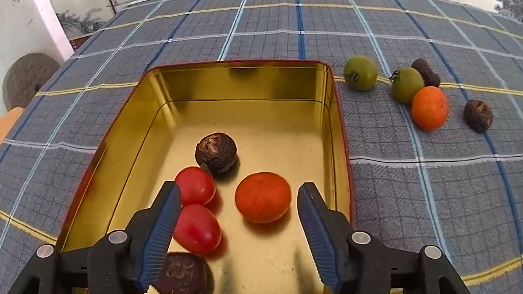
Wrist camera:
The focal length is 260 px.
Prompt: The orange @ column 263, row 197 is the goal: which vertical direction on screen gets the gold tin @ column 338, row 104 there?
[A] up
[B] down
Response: B

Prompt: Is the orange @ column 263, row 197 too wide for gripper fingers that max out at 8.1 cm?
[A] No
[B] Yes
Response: A

